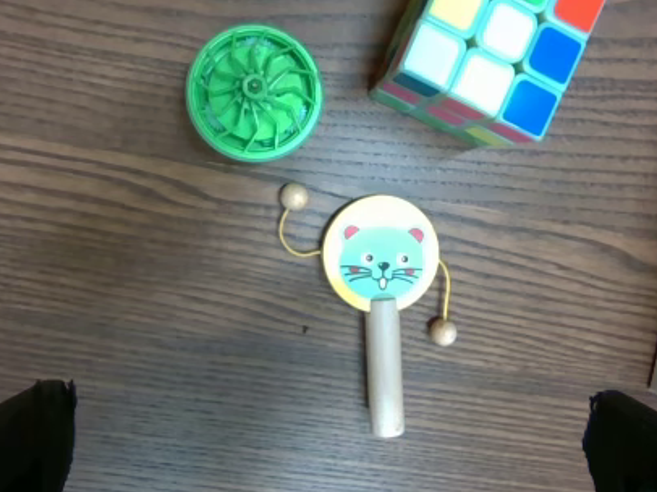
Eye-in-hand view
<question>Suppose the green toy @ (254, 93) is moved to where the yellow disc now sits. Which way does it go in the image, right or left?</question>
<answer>right</answer>
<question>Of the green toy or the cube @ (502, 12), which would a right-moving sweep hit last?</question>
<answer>the cube</answer>
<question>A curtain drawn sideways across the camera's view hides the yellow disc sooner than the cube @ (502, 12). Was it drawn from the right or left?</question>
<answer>left</answer>
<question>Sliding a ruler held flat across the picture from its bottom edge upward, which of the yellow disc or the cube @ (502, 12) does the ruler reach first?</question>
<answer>the yellow disc</answer>
